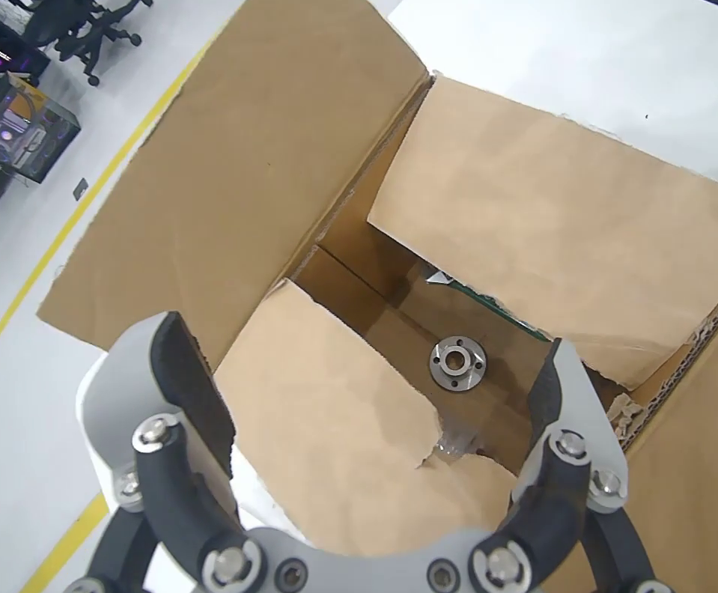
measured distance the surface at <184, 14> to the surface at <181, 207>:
2700 mm
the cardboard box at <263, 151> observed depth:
254 mm
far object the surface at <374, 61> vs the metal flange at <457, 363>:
The metal flange at <457, 363>
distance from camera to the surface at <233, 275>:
272 mm
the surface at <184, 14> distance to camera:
2191 mm
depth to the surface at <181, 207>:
247 mm
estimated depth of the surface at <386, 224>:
298 mm
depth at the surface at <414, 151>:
281 mm
